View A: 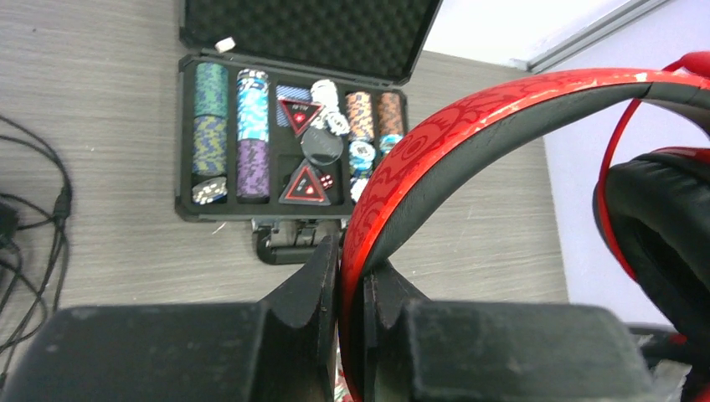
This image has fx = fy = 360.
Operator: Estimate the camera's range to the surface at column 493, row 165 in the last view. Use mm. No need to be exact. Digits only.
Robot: 716
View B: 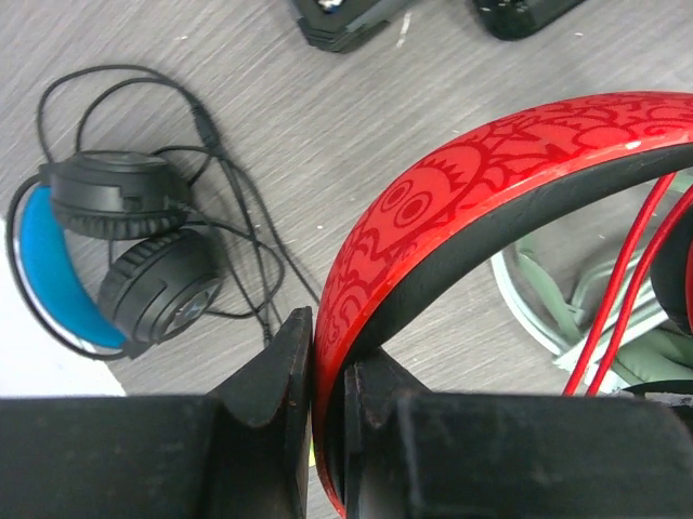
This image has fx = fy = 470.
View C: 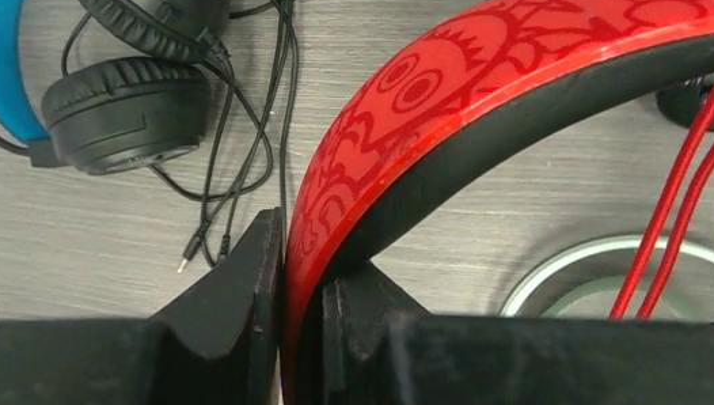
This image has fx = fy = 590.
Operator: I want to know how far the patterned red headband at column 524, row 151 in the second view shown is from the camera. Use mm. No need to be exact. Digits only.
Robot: 91
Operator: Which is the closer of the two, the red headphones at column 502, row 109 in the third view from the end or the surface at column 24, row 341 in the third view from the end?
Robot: red headphones at column 502, row 109 in the third view from the end
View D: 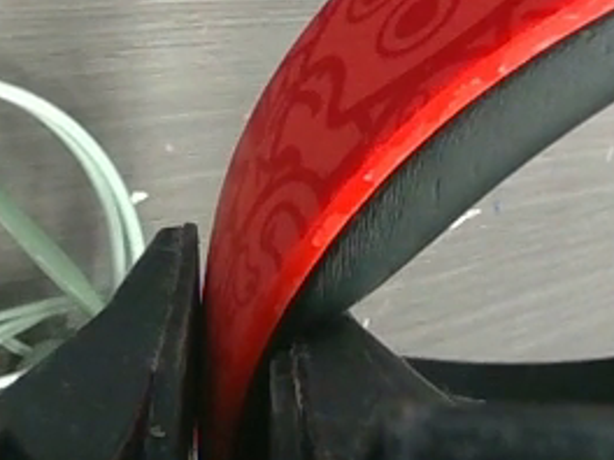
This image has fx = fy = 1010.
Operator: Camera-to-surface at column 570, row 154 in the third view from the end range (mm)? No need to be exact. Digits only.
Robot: 86
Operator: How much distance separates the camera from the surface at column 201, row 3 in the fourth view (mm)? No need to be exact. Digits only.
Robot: 441
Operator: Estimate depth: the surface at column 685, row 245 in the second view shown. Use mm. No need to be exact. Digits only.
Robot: 142
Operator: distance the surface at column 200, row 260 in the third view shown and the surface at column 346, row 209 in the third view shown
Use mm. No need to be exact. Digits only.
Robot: 350
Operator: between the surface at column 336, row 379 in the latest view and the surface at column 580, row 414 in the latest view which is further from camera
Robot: surface at column 336, row 379 in the latest view
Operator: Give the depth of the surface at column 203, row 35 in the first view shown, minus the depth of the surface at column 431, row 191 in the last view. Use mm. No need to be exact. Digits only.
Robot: 361
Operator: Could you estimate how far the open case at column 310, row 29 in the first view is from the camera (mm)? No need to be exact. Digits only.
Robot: 496
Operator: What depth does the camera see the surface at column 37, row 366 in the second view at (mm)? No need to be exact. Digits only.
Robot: 511
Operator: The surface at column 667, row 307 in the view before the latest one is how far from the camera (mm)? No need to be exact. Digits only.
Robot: 364
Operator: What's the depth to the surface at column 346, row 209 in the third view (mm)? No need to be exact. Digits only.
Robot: 93
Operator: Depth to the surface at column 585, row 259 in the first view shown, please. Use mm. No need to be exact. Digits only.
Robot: 734
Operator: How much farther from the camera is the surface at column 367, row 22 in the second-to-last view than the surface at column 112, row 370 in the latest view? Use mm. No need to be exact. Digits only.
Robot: 278
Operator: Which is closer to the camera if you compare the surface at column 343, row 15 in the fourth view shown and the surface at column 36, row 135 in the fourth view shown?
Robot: surface at column 343, row 15 in the fourth view shown
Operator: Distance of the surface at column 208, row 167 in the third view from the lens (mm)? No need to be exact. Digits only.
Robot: 387
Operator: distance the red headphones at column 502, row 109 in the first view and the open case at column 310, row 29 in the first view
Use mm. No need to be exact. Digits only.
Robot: 469
